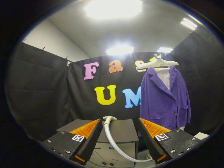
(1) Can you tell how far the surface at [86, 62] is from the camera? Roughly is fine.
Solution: 1193 millimetres.
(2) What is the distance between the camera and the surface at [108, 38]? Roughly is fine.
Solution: 2011 millimetres.
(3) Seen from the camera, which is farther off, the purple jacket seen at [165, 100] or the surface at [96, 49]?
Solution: The surface at [96, 49].
